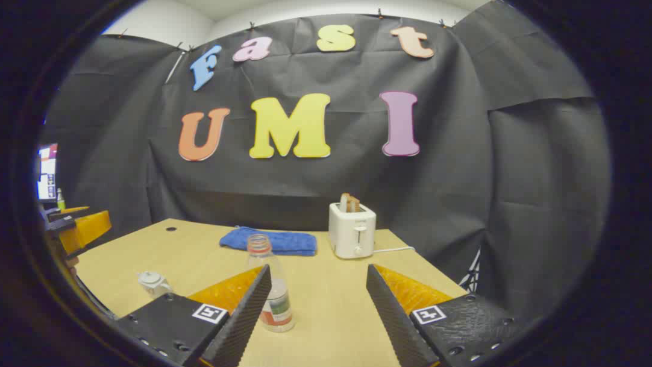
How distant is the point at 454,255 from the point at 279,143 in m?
0.96

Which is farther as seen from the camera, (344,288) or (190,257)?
(190,257)

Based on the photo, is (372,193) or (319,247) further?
(372,193)

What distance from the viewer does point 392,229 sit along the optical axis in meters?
0.79

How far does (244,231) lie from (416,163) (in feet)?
2.46

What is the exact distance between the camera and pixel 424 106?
66.5 centimetres

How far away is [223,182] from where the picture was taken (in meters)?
0.81

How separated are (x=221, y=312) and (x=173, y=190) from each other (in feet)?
3.71

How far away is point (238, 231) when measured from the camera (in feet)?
2.22

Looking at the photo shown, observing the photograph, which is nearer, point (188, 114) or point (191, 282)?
point (191, 282)

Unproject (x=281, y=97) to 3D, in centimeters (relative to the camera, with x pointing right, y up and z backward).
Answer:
(-20.1, 43.8, -77.4)

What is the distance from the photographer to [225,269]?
448 mm

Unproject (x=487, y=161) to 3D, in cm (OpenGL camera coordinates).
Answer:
(69.5, 10.8, -60.2)

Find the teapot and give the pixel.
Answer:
(153, 282)

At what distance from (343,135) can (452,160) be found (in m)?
0.47

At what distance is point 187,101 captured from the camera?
84.2 cm

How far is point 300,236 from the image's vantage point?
689mm

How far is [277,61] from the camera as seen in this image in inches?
30.50
